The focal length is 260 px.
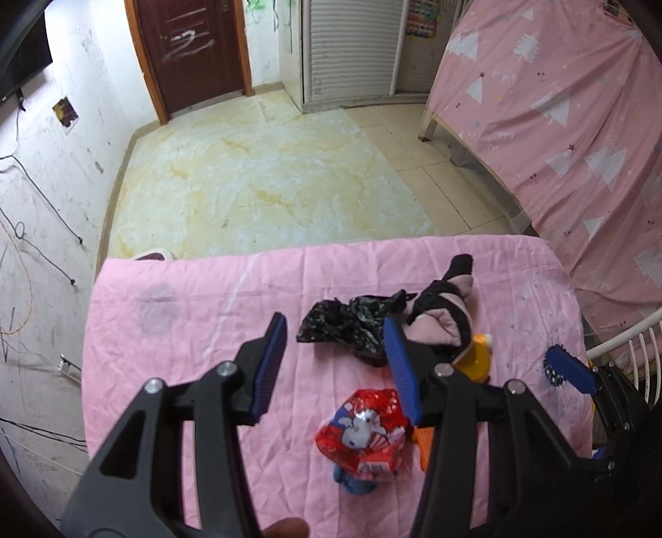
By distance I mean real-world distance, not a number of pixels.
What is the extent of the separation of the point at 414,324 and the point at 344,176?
1.28 metres

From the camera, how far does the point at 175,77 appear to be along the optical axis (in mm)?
1384

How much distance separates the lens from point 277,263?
0.22m

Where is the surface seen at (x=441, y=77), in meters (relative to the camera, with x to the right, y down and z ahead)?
(0.628, -1.088, 1.125)

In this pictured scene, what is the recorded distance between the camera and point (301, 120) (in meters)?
1.61

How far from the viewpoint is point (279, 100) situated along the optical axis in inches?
70.03

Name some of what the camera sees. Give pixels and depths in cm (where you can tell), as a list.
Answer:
- crumpled black plastic bag (348, 321): 16.6 cm
- orange box (424, 443)
- red snack wrapper (364, 428): 13.6 cm
- pink tablecloth (199, 315): 19.4 cm
- yellow cup (476, 358): 15.2 cm
- pink-and-black plush toy (445, 308): 15.4 cm

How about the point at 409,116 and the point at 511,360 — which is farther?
the point at 409,116

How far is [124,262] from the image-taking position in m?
0.22

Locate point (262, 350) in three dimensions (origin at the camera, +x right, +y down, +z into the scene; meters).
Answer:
(-0.027, 0.033, 0.089)

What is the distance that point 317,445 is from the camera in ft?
0.46

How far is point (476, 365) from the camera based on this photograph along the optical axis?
0.15m

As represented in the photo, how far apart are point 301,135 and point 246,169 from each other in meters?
0.45

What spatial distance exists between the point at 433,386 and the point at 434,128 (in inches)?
70.88

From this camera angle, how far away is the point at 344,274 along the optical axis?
0.722 ft

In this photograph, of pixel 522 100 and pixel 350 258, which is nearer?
pixel 350 258

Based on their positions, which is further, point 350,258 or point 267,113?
point 267,113

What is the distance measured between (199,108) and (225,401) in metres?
2.49
